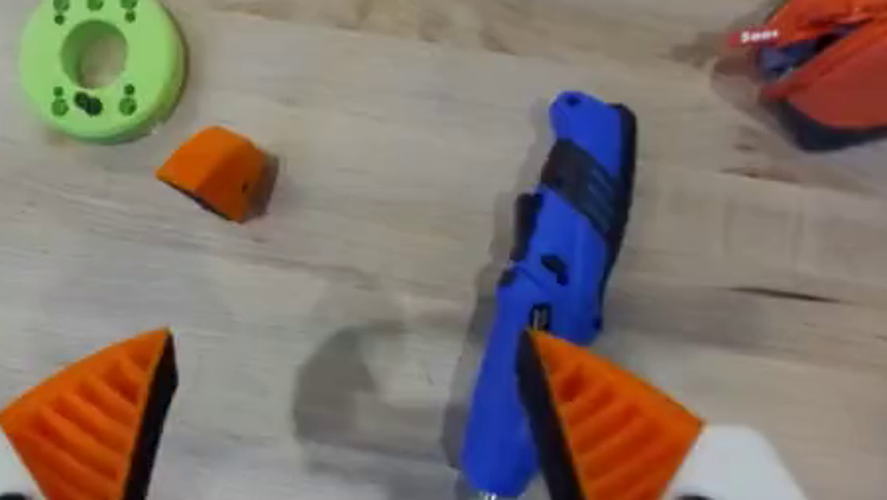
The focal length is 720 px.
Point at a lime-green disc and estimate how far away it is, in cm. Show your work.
Pixel: (97, 8)
Opposite edges: (20, 61), (183, 61)
Size in the image = 183 - 20 = 163 px
Actual size ≈ 9.0 cm
Depth = focal length * actual size / size in the image = 720 * 9.0 / 163 = 39.8 cm
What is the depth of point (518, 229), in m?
0.37
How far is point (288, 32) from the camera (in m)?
0.40
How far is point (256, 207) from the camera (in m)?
0.40
